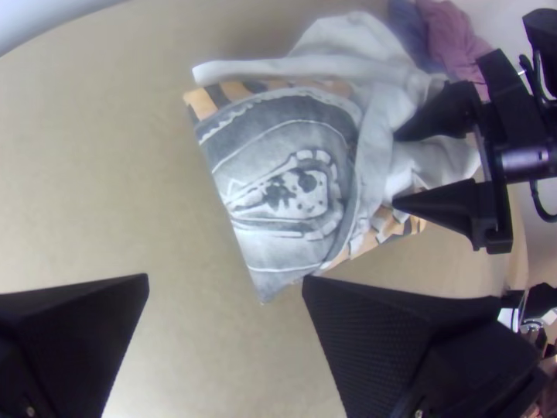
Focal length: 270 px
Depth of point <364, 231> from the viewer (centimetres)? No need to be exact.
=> 19 centimetres
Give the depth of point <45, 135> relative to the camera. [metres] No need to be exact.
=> 0.16 metres
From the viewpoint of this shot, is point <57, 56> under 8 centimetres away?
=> no
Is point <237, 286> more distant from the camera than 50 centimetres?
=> no
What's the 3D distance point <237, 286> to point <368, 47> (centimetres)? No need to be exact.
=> 26 centimetres
